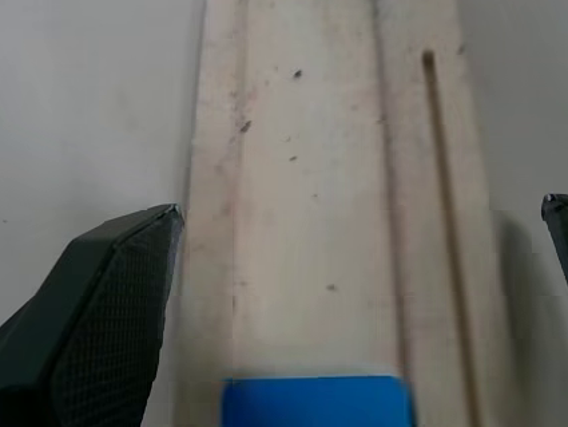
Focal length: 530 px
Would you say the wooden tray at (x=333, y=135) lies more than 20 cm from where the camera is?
Nope

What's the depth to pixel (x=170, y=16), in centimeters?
Approximately 13 cm

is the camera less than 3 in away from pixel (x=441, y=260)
Nope

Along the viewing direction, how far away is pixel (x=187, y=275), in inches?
Approximately 4 in

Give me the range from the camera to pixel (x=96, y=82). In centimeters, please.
Approximately 13 cm

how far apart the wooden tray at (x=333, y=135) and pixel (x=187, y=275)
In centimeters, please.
Approximately 4 cm

